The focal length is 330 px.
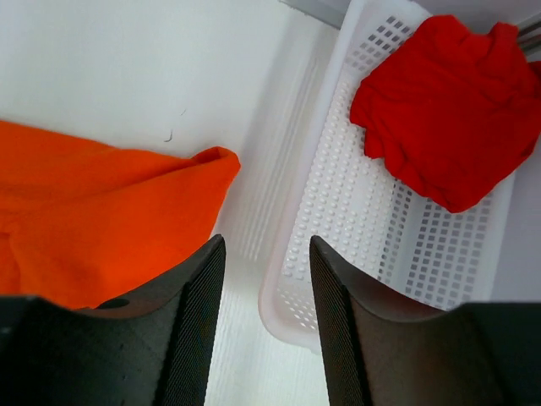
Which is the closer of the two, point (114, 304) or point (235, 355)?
point (114, 304)

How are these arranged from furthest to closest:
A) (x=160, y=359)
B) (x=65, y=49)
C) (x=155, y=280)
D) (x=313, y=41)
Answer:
(x=313, y=41), (x=65, y=49), (x=155, y=280), (x=160, y=359)

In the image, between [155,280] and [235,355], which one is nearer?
[155,280]

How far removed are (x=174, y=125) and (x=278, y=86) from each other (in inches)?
5.14

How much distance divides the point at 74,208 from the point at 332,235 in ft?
0.912

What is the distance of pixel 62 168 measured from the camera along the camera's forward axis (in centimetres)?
30.2

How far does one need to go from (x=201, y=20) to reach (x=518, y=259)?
0.440 metres

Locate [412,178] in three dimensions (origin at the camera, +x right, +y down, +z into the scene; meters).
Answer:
(0.175, -0.030, 0.411)

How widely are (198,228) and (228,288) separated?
2.97 inches

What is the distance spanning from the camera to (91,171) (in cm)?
31.0

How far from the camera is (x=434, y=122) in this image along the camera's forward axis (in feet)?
1.273

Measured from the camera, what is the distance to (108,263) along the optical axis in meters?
0.310

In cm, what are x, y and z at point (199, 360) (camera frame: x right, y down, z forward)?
(-2.2, 4.7, 9.9)

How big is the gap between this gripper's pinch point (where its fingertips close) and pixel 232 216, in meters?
0.218

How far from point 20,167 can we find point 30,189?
0.071 ft

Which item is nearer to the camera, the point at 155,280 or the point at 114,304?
the point at 114,304

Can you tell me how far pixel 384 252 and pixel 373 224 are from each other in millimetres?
41

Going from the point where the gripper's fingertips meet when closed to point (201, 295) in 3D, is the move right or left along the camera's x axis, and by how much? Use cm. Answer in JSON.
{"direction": "left", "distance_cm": 1.9}

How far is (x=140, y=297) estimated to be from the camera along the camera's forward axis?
8.1 cm

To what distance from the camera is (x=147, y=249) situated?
32.4cm

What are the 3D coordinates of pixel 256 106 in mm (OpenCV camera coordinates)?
(-17, -110, 379)

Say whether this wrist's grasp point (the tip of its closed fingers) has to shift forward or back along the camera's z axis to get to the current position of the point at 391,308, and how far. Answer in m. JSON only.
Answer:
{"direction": "back", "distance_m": 0.078}

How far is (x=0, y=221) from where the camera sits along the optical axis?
0.284m

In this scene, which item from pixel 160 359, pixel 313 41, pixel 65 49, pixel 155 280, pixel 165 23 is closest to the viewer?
pixel 160 359

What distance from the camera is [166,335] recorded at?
6.9cm

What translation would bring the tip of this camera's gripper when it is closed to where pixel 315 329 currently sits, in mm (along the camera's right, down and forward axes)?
(42, 95, 145)

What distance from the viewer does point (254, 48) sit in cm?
38.0
